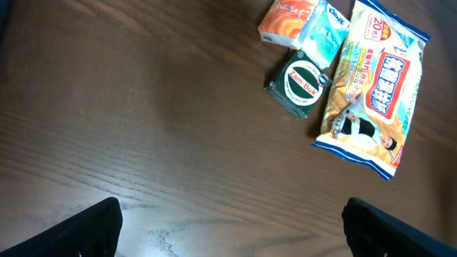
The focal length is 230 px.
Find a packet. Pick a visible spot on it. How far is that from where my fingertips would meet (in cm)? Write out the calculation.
Where the fingertips would meet: pixel (227, 211), depth ≈ 9.5 cm
Packet: pixel (375, 86), depth ≈ 30.0 cm
Forward = object depth − fingertip depth = 30.0 − 9.5 = 20.5 cm
Right of the fingertips ≈ 19.1 cm
Down from the fingertips ≈ -8.9 cm
Straight-line distance = √(forward² + right² + down²) = √(20.5² + 19.1² + (-8.9)²) = 29.4 cm
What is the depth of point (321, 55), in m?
0.289
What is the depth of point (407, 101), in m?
0.305
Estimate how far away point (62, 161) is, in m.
0.238
